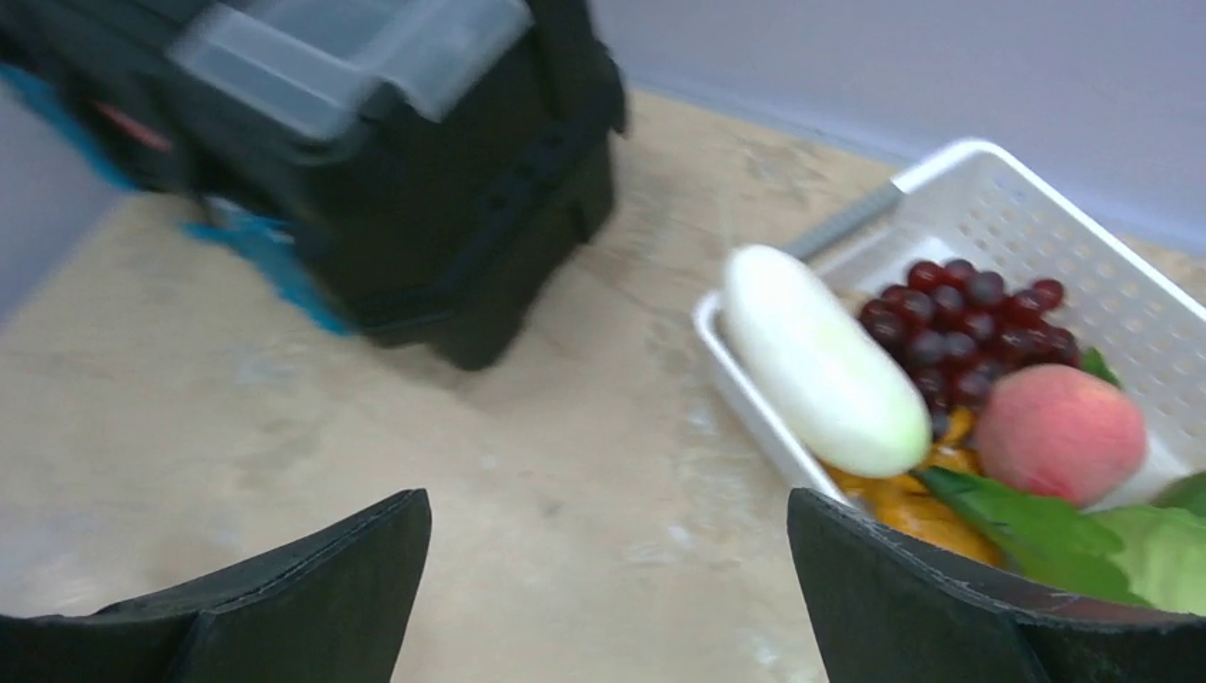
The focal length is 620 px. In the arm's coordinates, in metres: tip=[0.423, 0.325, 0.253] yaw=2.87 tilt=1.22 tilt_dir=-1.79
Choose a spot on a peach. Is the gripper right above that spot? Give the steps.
Peach: at (1061, 430)
Where the gripper would land: (656, 601)
Gap right in the picture ≈ 0.205 m
Gap up in the picture ≈ 0.065 m
Picture right, in the arm's axes = (cos(yaw), sin(yaw)) = (cos(2.87), sin(2.87)) = (-0.963, 0.268)
Picture up, in the arm's axes = (-sin(yaw), cos(yaw)) = (-0.268, -0.963)
Move = gap right × picture right + gap up × picture up = 0.205 × (-0.963, 0.268) + 0.065 × (-0.268, -0.963) = (-0.215, -0.008) m
Goal = tip + move = (0.423, 0.325) + (-0.215, -0.008) = (0.208, 0.317) m
Length of the move = √((-0.215)² + (-0.008)²) = 0.215 m
Lined up (within 0.02 m)? 0.215 ≥ 0.02, so no
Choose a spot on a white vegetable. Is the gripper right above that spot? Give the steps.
White vegetable: at (844, 397)
Where the gripper would land: (656, 601)
Gap right in the picture ≈ 0.095 m
Gap up in the picture ≈ 0.074 m
Picture right, in the arm's axes = (cos(yaw), sin(yaw)) = (cos(2.87), sin(2.87)) = (-0.963, 0.268)
Picture up, in the arm's axes = (-sin(yaw), cos(yaw)) = (-0.268, -0.963)
Move = gap right × picture right + gap up × picture up = 0.095 × (-0.963, 0.268) + 0.074 × (-0.268, -0.963) = (-0.111, -0.046) m
Goal = tip + move = (0.423, 0.325) + (-0.111, -0.046) = (0.312, 0.279) m
Length of the move = √((-0.111)² + (-0.046)²) = 0.120 m
Lined up (within 0.02 m)? 0.120 ≥ 0.02, so no
